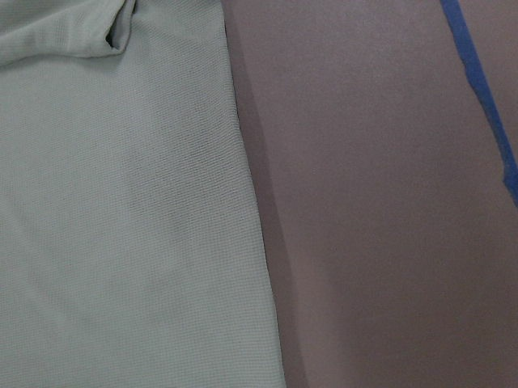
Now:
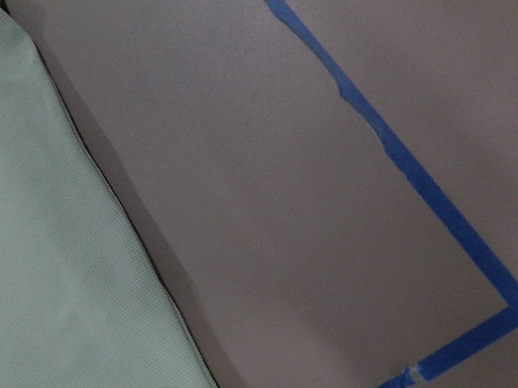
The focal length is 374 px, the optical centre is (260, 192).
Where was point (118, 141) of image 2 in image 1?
[272, 136]
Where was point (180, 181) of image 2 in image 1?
[317, 196]
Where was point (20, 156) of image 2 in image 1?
[175, 112]
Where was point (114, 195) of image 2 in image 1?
[252, 183]
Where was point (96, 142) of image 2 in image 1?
[251, 129]
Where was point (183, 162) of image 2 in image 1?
[326, 180]
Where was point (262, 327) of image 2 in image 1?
[347, 355]
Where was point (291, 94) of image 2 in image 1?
[455, 162]
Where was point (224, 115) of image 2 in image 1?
[382, 154]
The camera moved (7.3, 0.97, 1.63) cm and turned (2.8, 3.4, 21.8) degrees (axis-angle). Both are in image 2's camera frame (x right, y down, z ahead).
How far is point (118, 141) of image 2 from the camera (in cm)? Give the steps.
Same point in image 1: (272, 136)
Lens distortion: small
Without the rotation = (272, 136) rotated by (-2.8, -3.4, -21.8) degrees = (232, 158)
Shift in x = 232 - 118 = 114 px
Pixels from centre = 232 - 260 = -28 px
Depth = (focal length × move right - pixels from centre × move ahead) / shift = (374 × 7.3 - (-28) × 1.63) / 114 = (2730.2 - (-45.64)) / 114 = 2775.84 / 114 = 24.3 cm
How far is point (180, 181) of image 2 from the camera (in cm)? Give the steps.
Same point in image 1: (317, 196)
Lens distortion: small
Without the rotation = (317, 196) rotated by (-2.8, -3.4, -21.8) degrees = (296, 197)
Shift in x = 296 - 180 = 116 px
Pixels from centre = 296 - 260 = 36 px
Depth = (focal length × move right - pixels from centre × move ahead) / shift = (374 × 7.3 - 36 × 1.63) / 116 = (2730.2 - 58.68) / 116 = 2671.52 / 116 = 23.0 cm
